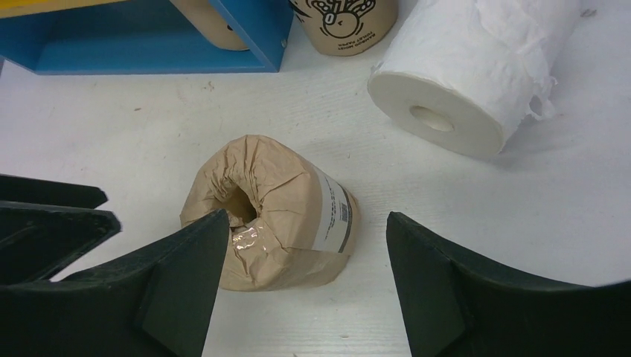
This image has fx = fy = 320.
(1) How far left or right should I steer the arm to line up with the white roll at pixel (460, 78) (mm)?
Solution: Right 92 mm.
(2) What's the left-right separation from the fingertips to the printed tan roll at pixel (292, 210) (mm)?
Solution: Left 9 mm.
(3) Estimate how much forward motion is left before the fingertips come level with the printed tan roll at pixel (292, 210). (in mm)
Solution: Around 31 mm.
